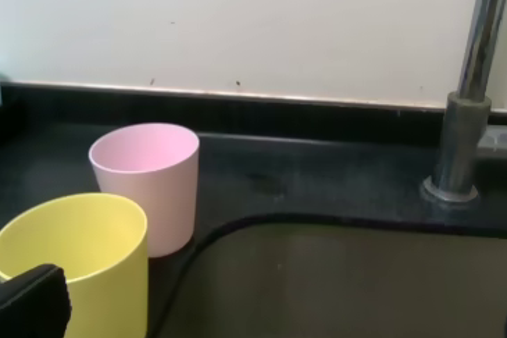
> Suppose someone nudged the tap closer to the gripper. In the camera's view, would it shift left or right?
left
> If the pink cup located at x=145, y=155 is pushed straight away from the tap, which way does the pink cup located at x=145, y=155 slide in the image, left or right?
left
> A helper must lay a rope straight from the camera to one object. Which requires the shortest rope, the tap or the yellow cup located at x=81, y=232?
the yellow cup
